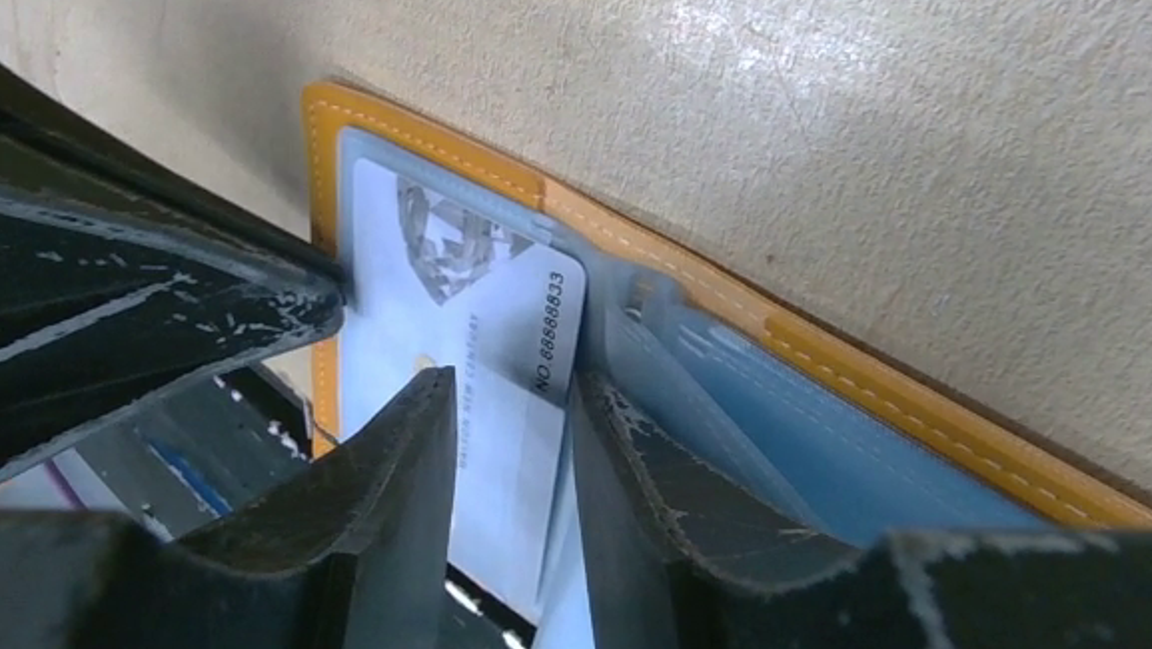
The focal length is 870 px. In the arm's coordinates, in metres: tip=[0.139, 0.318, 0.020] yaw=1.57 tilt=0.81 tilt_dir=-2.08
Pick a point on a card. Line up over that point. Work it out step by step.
Card: at (468, 294)
Where the gripper would land: (537, 379)
Error right in the picture ≈ -0.016 m
Error up in the picture ≈ 0.011 m
Picture right, in the arm's axes = (cos(yaw), sin(yaw)) = (cos(1.57), sin(1.57)) = (0.001, 1.000)
Picture up, in the arm's axes = (-sin(yaw), cos(yaw)) = (-1.000, 0.001)
Move = error right × picture right + error up × picture up = -0.016 × (0.001, 1.000) + 0.011 × (-1.000, 0.001) = (-0.011, -0.016) m
Goal = tip + move = (0.139, 0.318) + (-0.011, -0.016) = (0.128, 0.302) m
Length of the move = √((-0.011)² + (-0.016)²) = 0.019 m
Lined up before the move (within 0.02 m)? 0.019 < 0.02, so yes
